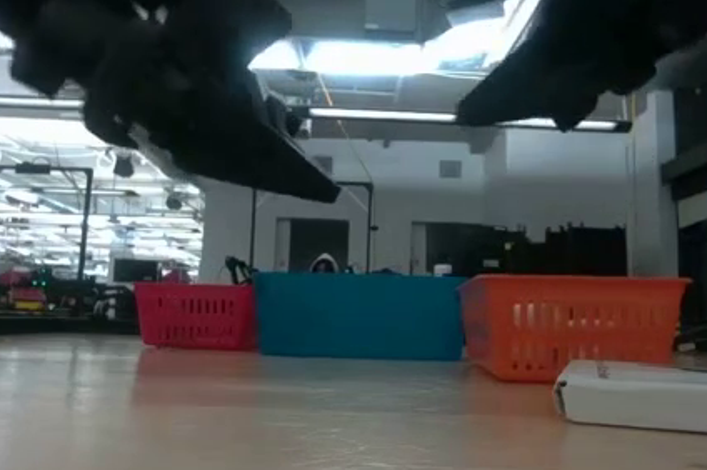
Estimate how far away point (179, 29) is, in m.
0.30
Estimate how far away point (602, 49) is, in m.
0.26
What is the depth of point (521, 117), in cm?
29.8
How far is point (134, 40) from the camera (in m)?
0.23
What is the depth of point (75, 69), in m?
0.32
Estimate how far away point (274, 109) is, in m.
0.33
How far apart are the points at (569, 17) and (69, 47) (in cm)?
27.6
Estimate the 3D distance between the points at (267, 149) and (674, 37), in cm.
19.9
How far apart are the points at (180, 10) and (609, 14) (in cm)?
22.3
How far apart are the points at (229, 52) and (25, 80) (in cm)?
13.1
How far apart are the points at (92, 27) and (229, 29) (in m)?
0.08
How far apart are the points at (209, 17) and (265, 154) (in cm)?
7.9
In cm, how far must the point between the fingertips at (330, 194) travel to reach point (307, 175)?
1.7
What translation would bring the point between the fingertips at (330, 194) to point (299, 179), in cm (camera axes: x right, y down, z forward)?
-1.7, -0.8, -0.6
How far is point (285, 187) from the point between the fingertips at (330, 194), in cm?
2.6
